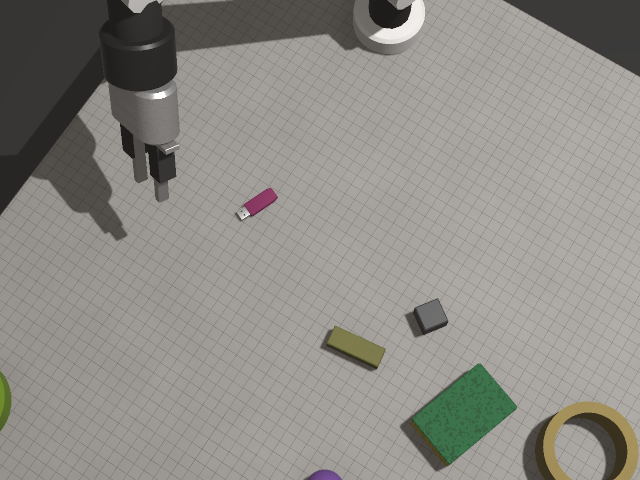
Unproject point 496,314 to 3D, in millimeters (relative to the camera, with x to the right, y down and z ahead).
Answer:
(199, 84, 1243)

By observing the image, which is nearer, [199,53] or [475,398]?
[475,398]

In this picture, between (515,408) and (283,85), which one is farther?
(283,85)

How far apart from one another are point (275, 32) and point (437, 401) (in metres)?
0.49

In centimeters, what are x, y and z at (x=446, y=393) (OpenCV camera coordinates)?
(13.6, 16.5, 118.5)

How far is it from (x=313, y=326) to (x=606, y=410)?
32.9 cm

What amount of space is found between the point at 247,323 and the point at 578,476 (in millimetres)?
398

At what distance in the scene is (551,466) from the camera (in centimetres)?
114.8

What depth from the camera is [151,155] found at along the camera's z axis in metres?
1.10

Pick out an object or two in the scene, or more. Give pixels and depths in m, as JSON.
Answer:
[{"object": "cube", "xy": [430, 316], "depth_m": 1.214}, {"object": "sponge", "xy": [463, 414], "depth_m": 1.179}]

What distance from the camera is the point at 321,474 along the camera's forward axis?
1.16 meters

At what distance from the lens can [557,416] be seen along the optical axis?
1.16 metres

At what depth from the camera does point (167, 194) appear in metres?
1.15

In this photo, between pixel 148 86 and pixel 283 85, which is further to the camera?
pixel 283 85

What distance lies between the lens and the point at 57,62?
7.102 ft

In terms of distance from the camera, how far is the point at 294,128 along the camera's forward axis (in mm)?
1307

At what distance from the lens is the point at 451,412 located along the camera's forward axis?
1.18m

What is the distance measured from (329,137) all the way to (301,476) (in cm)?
39.3
